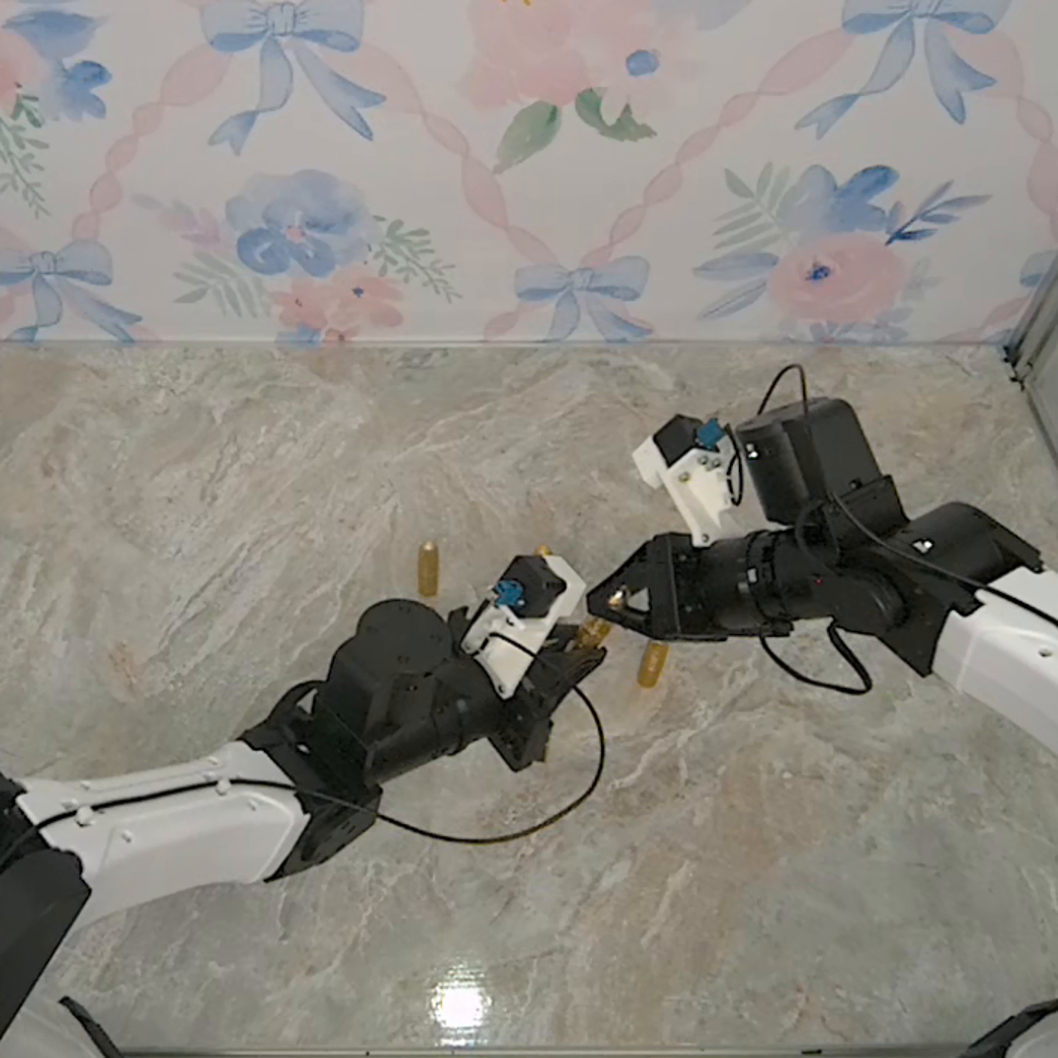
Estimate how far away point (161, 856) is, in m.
0.528
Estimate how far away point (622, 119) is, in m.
1.053
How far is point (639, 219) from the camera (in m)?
1.143
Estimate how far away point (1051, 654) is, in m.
0.518
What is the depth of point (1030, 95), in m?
1.031
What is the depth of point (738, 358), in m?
1.230
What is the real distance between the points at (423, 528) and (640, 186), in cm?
40.1
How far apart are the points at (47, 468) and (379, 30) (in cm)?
53.8
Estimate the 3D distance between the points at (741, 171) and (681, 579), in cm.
56.2
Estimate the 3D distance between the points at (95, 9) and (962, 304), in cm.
93.9
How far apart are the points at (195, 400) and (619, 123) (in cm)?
51.6
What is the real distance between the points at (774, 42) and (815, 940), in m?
0.752
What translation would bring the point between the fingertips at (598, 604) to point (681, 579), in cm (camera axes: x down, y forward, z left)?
-2.8, -9.5, -3.7
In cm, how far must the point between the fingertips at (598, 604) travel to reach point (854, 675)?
18.6
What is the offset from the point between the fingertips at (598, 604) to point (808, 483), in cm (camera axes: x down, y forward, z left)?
-8.9, -16.0, -9.4
